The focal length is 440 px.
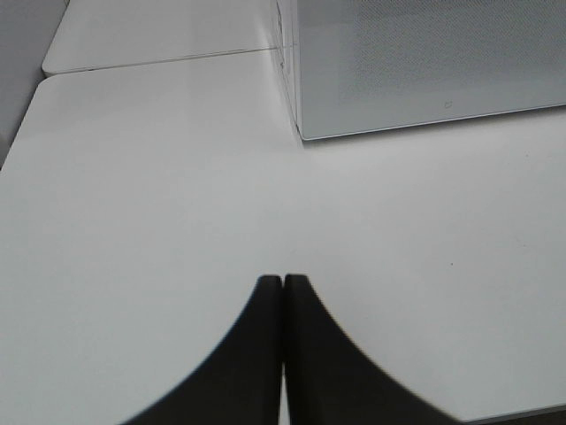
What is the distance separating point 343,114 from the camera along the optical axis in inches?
19.89

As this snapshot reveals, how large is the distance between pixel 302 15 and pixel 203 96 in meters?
0.259

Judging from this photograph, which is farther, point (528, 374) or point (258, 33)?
point (258, 33)

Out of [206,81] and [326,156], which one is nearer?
[326,156]

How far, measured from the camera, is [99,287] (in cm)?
42.8

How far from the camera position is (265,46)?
2.357 ft

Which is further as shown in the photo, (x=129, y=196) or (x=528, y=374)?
(x=129, y=196)

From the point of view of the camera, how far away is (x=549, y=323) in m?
0.372

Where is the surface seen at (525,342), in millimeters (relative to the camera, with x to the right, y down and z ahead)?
(202, 123, 364)

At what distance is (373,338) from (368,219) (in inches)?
5.14

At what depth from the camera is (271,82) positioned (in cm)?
64.6

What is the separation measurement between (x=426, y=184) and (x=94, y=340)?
0.369 meters

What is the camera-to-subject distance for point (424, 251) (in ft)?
1.408

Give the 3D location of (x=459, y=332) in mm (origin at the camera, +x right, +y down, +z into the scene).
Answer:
(151, 118, 373)

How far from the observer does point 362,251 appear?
434 millimetres

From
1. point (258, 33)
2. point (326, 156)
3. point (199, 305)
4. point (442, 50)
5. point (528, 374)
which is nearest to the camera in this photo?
point (528, 374)

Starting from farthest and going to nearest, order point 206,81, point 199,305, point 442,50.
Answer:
point 206,81
point 442,50
point 199,305

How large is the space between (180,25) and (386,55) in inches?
18.50

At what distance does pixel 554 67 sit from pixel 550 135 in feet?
0.264

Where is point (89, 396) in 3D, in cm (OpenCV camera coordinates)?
(-15.6, 16.5, 35.9)

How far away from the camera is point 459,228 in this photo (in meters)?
0.444

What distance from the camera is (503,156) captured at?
20.05 inches

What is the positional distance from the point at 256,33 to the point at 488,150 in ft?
1.420
